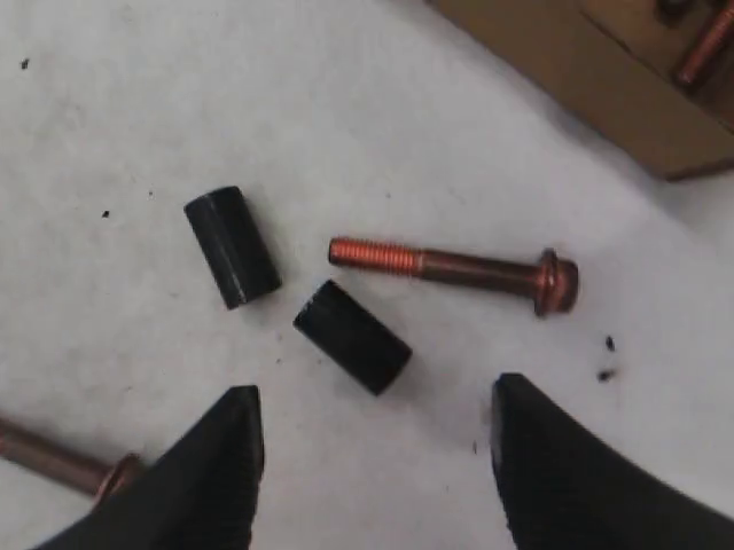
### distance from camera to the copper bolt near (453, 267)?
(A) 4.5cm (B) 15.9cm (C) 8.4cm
(B)

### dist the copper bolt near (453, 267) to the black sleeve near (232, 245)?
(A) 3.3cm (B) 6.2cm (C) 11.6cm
(B)

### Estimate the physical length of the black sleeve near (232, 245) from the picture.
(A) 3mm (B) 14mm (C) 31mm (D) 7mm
(C)

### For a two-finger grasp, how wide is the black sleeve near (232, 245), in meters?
0.016m

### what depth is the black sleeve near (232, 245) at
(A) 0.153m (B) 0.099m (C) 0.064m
(A)

